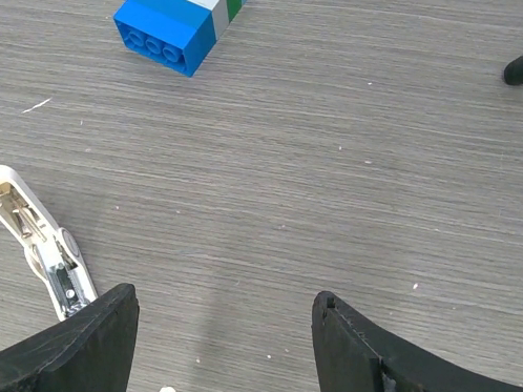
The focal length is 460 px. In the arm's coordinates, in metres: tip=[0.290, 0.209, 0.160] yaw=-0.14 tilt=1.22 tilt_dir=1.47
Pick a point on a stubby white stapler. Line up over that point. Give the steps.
Stubby white stapler: at (54, 258)
Going straight down, the gripper lands at: (255, 352)
Gap right in the image ≈ -0.127 m
Gap up in the image ≈ 0.059 m
Image right, in the arm's axes = (cos(yaw), sin(yaw)) = (cos(-0.14), sin(-0.14)) = (0.990, -0.140)
Image up, in the arm's axes = (-sin(yaw), cos(yaw)) = (0.140, 0.990)
Move = gap right · image right + gap up · image up = -0.127 · (0.990, -0.140) + 0.059 · (0.140, 0.990) = (-0.117, 0.076) m
Goal = tip + move = (0.290, 0.209) + (-0.117, 0.076) = (0.173, 0.285) m
Distance to move = √((-0.117)² + 0.076²) = 0.140 m
Lined up before the move (within 0.02 m)? 0.140 ≥ 0.02, so no
